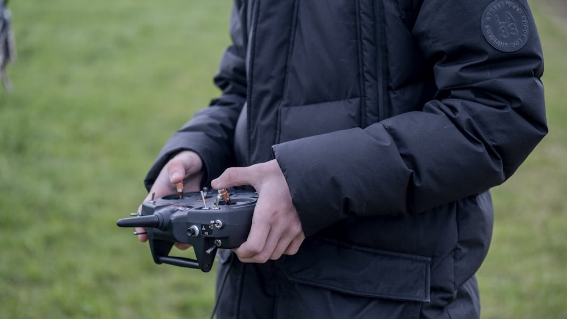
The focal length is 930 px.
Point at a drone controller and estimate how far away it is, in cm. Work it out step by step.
Position in the image: (195, 224)
Edge pixels: (118, 225), (251, 215)
Size in the image = √((251 - 118)² + (225 - 215)²) = 133 px
Actual size ≈ 15.9 cm
Distance = focal length × actual size / size in the image = 930 × 15.9 / 133 = 111.2 cm
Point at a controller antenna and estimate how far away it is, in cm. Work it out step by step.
Position in the image: (139, 221)
Edge pixels: (116, 222), (159, 220)
Size in the image = √((159 - 116)² + (222 - 220)²) = 43 px
Actual size ≈ 5.1 cm
Distance = focal length × actual size / size in the image = 930 × 5.1 / 43 = 110.3 cm
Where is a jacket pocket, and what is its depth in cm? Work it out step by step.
Position in the image: (360, 270)
Edge pixels: (283, 259), (429, 281)
Size in the image = √((429 - 283)² + (281 - 259)²) = 148 px
Actual size ≈ 17.9 cm
Distance = focal length × actual size / size in the image = 930 × 17.9 / 148 = 112.5 cm
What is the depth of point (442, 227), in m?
1.12
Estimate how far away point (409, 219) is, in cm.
112.0
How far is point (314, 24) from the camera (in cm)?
113.1
